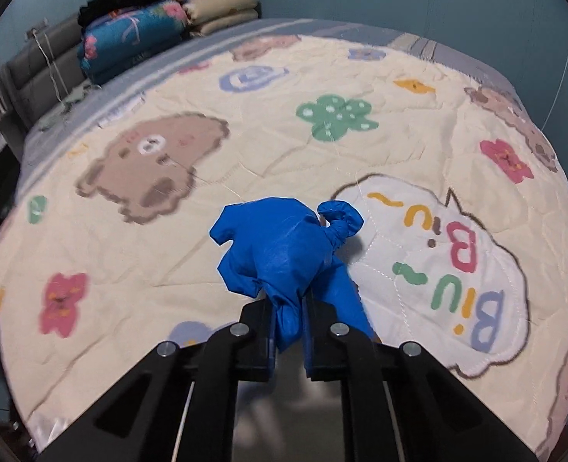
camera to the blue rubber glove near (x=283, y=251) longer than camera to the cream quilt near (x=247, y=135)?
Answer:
No.
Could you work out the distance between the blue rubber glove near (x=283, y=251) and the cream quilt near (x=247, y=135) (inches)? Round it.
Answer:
Roughly 7 inches.
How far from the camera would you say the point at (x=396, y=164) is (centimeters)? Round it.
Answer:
Roughly 20 centimeters.
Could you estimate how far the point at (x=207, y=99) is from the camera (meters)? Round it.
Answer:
Roughly 0.31 meters.
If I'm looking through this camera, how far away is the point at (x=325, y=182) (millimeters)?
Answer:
Roughly 196 millimeters.
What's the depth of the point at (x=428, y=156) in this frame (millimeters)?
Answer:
Roughly 200 millimeters.
